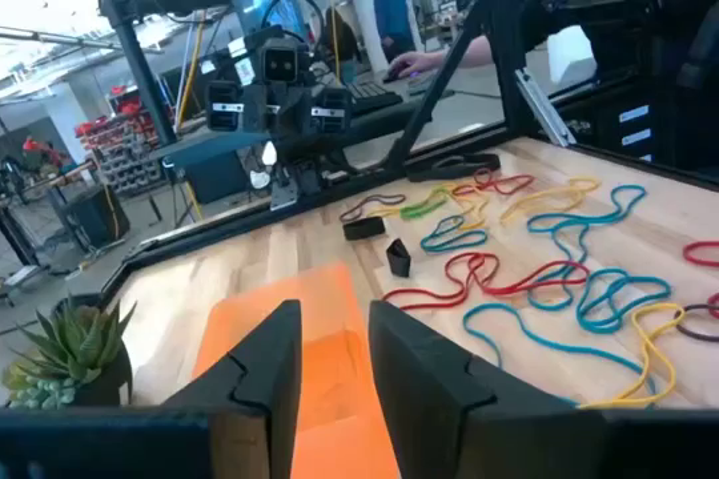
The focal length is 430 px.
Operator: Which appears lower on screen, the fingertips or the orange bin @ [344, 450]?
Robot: In the camera image, the orange bin @ [344, 450] appears lower than the fingertips.
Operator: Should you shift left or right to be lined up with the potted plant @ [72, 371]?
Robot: My answer: left.
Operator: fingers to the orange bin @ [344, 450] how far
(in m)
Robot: Something like 0.162 meters.
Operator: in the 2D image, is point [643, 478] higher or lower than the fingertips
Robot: In the 2D image, point [643, 478] appears lower than the fingertips.
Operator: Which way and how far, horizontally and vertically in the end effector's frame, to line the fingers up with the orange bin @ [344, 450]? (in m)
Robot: You'd move 0.016 meters right and 0.135 meters down.
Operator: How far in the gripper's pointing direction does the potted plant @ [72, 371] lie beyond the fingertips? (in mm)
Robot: 197 millimeters in the pointing direction.
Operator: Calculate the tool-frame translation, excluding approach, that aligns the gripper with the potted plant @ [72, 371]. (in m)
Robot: Move 0.195 meters left and 0.164 meters down.
